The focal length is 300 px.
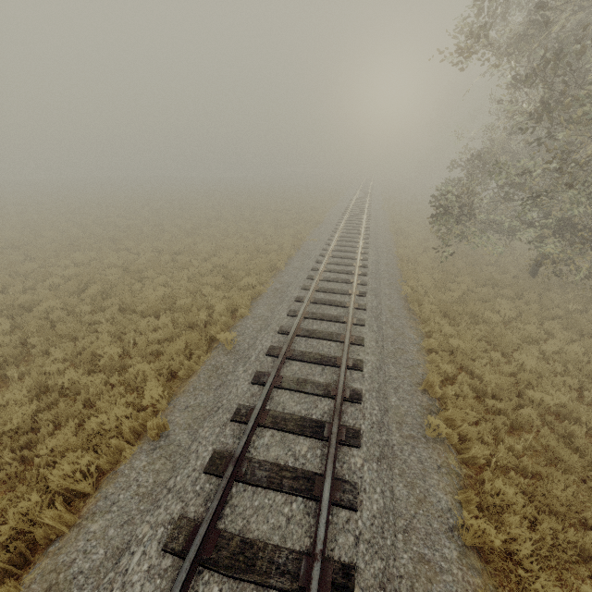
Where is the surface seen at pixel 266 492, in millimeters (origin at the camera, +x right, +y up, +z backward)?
(-454, -3061, -4609)

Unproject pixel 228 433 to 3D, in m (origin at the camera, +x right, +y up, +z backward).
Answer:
(-1.26, -2.58, -5.56)

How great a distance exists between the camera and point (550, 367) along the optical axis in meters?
8.21

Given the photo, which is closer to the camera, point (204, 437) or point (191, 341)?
point (204, 437)

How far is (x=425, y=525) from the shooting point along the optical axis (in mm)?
4375

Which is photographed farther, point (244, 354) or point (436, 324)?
point (436, 324)

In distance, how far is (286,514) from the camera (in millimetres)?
4332

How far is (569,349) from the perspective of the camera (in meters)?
8.52

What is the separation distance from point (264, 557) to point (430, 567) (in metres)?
2.22

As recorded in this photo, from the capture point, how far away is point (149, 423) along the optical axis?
5.59 metres

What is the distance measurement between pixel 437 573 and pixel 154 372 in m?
6.40

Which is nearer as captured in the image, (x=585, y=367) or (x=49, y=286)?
(x=585, y=367)

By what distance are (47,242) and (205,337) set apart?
15994mm

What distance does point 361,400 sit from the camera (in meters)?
6.32

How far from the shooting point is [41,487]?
4.86 m

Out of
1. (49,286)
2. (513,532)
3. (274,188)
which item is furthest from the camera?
(274,188)

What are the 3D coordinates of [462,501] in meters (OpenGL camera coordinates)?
(2.73, -3.36, -4.83)

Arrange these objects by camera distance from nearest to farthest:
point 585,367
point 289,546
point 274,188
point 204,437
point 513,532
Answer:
point 289,546 < point 513,532 < point 204,437 < point 585,367 < point 274,188

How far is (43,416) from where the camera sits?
633 cm

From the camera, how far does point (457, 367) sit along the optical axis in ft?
26.4

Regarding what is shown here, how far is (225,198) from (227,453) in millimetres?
34111

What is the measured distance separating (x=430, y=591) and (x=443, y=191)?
12.8 meters
